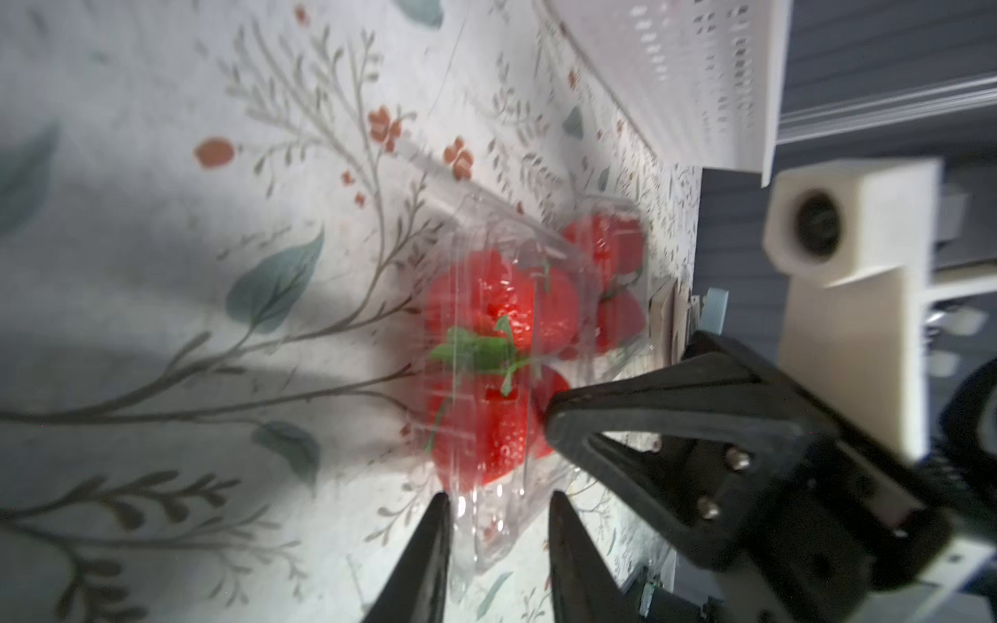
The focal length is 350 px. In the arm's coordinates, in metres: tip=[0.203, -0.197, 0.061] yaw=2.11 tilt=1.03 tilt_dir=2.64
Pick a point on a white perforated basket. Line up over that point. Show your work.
White perforated basket: pixel (690, 59)
Going straight down, the gripper lands at: (460, 493)
Offset right in the picture ≈ 0.153 m
Offset up in the picture ≈ 0.181 m
Picture right, in the arm's axes = (cos(yaw), sin(yaw)) = (cos(2.11), sin(2.11)) = (-0.513, 0.858)
Picture up, in the arm's axes = (-sin(yaw), cos(yaw)) = (-0.858, -0.513)
Move = offset right × picture right + offset up × picture up = 0.153 × (-0.513, 0.858) + 0.181 × (-0.858, -0.513) = (-0.234, 0.038) m
Target = tip + move = (0.203, -0.197) + (-0.234, 0.038) = (-0.031, -0.159) m
Distance to move = √((-0.234)² + 0.038²) = 0.237 m
Lined up already (within 0.02 m)? 0.237 ≥ 0.02, so no
